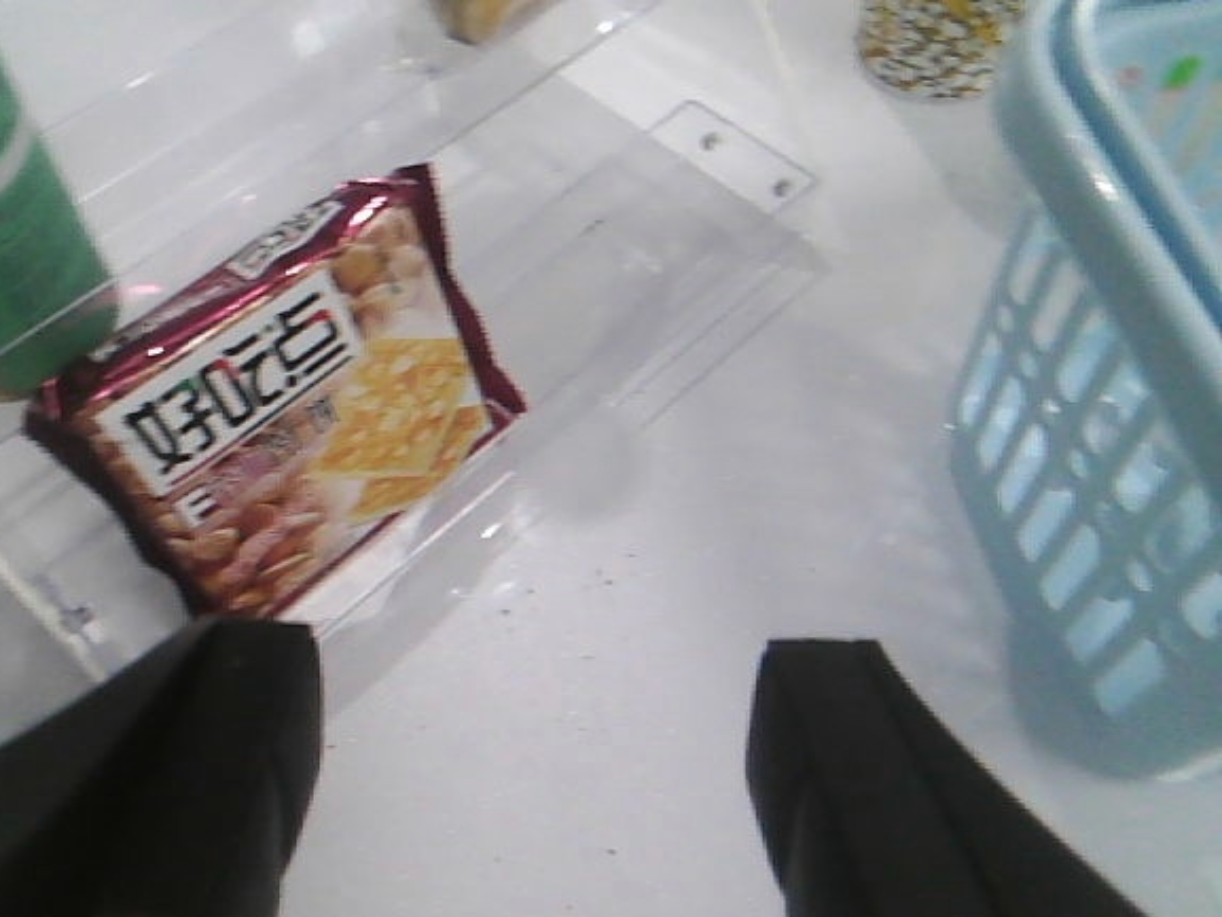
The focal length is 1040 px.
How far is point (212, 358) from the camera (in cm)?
31.4
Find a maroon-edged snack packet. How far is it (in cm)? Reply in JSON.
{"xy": [263, 422], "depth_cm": 33.3}
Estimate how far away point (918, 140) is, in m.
0.51
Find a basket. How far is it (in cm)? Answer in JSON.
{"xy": [1087, 407], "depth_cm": 29.9}
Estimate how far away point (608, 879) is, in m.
0.34
